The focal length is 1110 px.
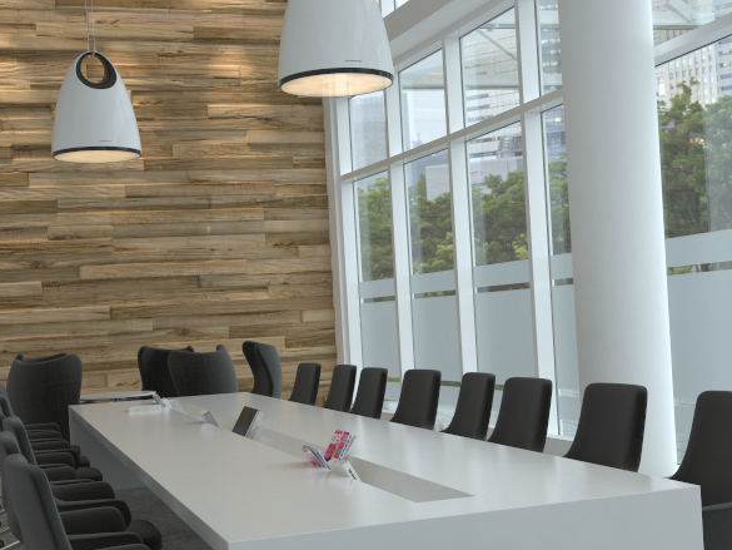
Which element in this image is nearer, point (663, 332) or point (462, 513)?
point (462, 513)

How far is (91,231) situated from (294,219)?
103 inches

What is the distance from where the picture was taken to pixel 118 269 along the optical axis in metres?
14.0

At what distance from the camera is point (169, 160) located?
14225mm

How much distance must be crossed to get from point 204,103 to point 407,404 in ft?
26.9

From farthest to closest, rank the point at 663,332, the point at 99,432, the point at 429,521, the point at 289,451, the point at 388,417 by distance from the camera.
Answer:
the point at 388,417
the point at 663,332
the point at 99,432
the point at 289,451
the point at 429,521

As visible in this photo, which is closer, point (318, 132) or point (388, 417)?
point (388, 417)

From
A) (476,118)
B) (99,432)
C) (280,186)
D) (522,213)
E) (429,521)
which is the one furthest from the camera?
(280,186)

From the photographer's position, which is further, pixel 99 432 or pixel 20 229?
pixel 20 229

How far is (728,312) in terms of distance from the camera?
7.76 metres

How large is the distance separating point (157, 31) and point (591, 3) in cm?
783

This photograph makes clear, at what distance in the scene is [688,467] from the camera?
4222 millimetres

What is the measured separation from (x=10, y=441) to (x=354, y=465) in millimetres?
1431

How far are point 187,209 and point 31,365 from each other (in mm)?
4973

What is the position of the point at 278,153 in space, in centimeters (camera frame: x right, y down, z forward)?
(-115, -159, 1467)

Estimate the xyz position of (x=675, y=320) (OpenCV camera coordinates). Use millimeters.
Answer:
(2341, 342, 8384)

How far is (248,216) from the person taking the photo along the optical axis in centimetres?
1447

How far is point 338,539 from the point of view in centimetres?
306

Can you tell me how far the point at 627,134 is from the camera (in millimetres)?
7727

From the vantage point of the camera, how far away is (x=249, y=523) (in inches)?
127

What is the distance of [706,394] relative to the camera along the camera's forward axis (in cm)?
424

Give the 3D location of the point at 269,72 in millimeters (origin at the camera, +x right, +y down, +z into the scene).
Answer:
(-1263, -2655, 14677)

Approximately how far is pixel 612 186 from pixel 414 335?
5.62 meters
